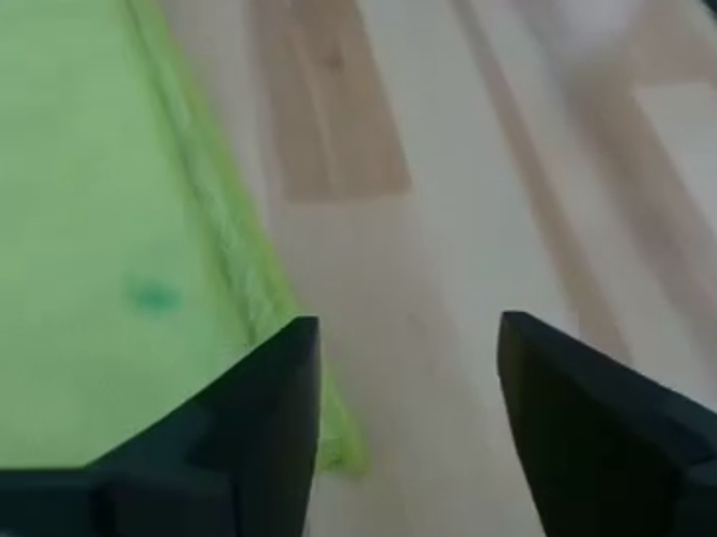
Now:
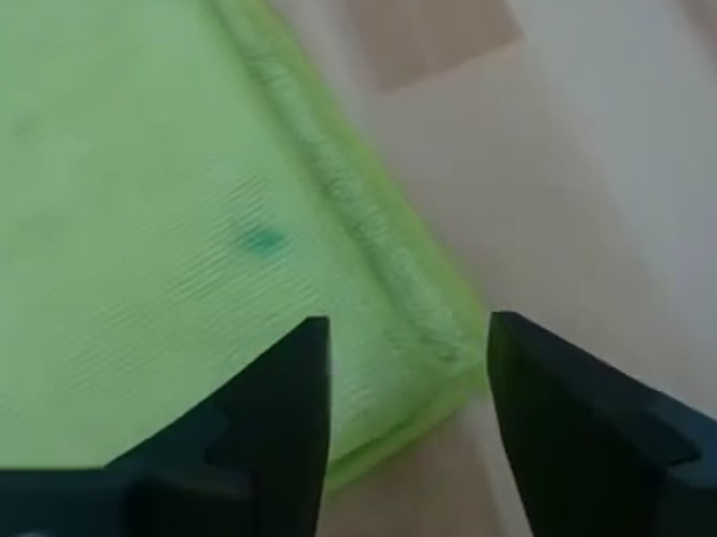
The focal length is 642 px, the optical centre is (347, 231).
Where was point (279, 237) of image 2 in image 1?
[173, 299]
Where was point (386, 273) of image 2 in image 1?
hidden
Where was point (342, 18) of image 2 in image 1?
[270, 136]
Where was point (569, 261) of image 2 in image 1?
[415, 371]
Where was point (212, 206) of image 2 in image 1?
[116, 257]
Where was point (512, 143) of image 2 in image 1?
[387, 268]
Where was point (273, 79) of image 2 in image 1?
[200, 167]
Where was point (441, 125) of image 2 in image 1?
[334, 240]
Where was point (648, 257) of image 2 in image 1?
[475, 380]
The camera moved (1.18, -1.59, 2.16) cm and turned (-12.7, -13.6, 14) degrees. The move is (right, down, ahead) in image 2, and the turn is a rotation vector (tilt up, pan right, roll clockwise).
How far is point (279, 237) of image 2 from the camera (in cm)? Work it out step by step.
In image 1: (173, 299)
Lens distortion: small
With the camera's turn undone = (173, 299) rotated by (12.7, 13.6, -14) degrees = (333, 177)
Shift in y = 177 − 237 = -60 px
Pixels from centre = 177 − 231 = -54 px
Depth = (focal length × move down − pixels from centre × move ahead) / shift = (642 × (-1.59) − (-54) × 2.16) / (-60) = (-1020.78 − (-116.64)) / (-60) = -904.14 / (-60) = 15.1 cm
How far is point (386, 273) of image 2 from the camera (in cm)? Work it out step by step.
In image 1: hidden, so can't triangulate
Depth by eye ≈ 13.9 cm
